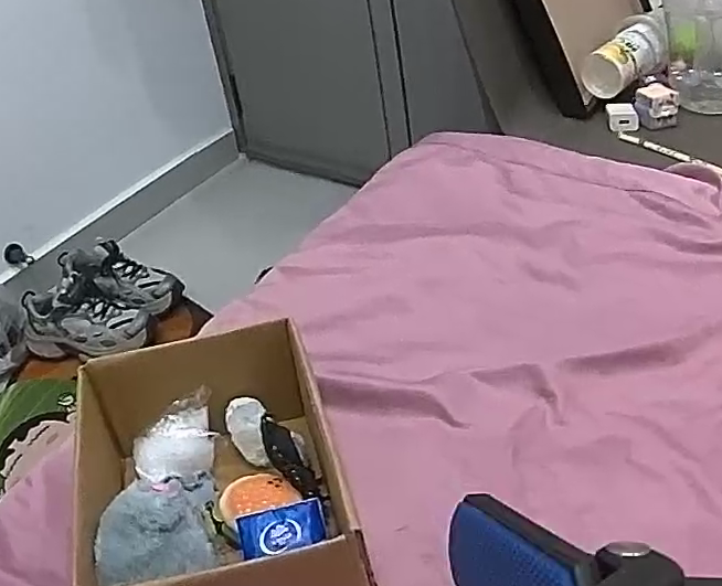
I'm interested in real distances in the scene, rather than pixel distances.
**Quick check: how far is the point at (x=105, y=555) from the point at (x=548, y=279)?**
It's about 17.3 inches.

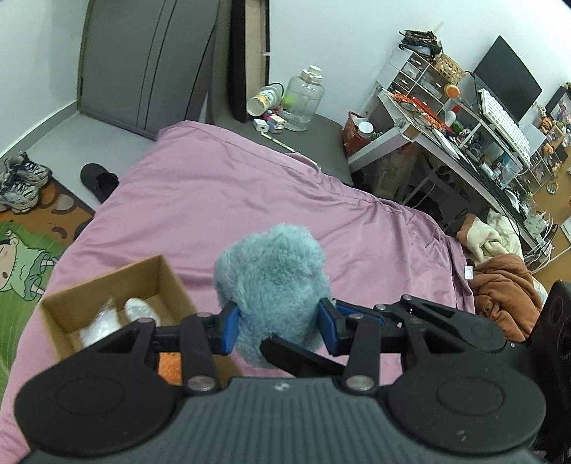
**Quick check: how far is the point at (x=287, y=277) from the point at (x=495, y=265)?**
It's about 31.2 inches.

